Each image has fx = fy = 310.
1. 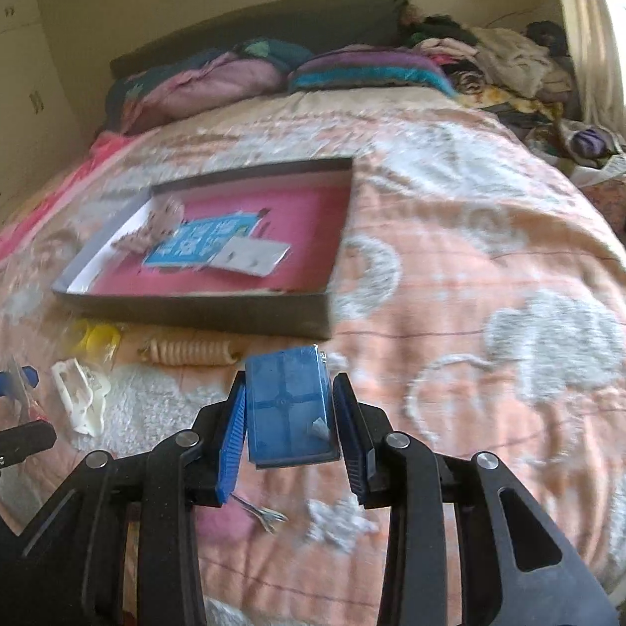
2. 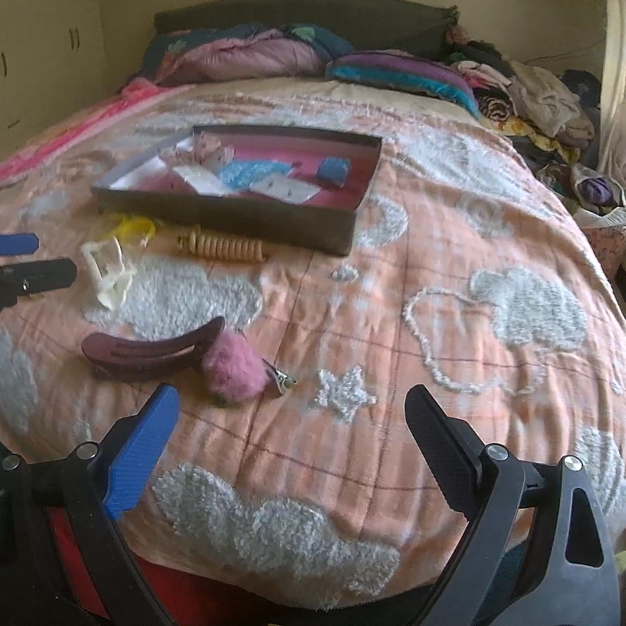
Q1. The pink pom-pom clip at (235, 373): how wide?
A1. Probably around 38 mm.

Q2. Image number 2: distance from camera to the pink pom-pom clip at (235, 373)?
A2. The depth is 153 mm.

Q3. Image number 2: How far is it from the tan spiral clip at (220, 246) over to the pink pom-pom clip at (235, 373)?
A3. roughly 125 mm

